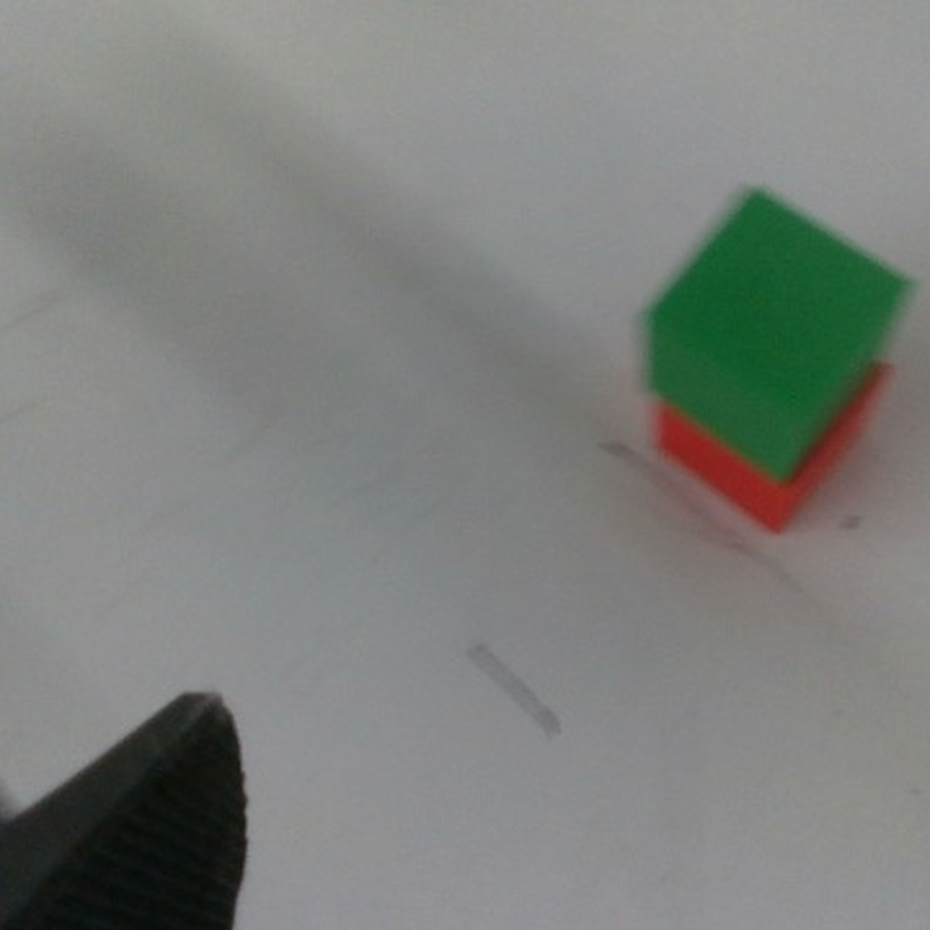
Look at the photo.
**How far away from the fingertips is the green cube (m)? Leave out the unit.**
0.220

